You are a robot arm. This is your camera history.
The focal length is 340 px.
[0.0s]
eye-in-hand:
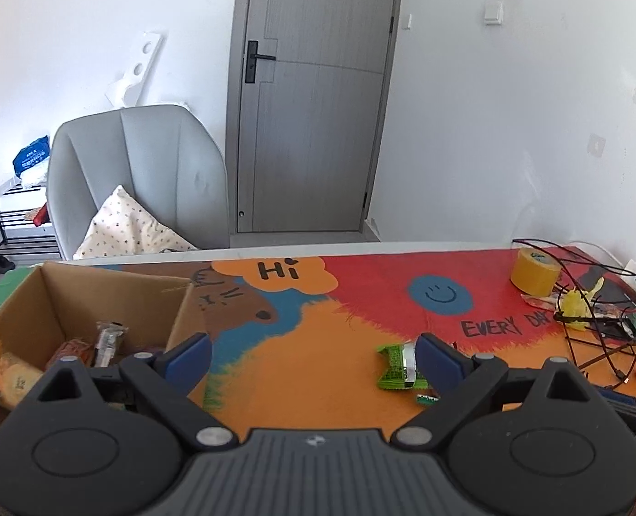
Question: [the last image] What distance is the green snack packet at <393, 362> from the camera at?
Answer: 29.1 cm

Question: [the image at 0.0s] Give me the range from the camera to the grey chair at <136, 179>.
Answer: 74.2 cm

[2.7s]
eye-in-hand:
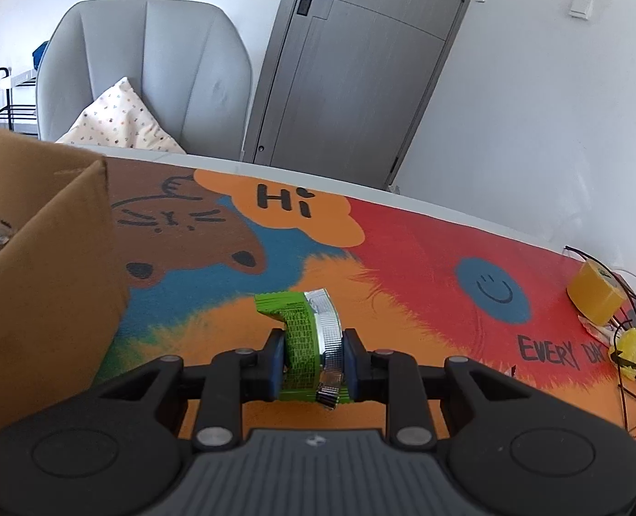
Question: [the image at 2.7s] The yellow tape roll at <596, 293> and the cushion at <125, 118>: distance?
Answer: 79.7 cm

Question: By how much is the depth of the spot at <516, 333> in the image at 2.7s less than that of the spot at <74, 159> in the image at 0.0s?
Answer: 33.4 cm

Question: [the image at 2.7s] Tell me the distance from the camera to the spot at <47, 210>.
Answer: 7.4 cm

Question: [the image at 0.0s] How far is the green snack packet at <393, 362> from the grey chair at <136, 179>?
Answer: 74.1 cm

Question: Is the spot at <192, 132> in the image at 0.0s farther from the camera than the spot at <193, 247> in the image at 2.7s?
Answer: yes

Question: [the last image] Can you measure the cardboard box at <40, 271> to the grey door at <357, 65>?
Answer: 169.3 cm

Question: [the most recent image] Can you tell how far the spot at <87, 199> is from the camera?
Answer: 9.3 cm

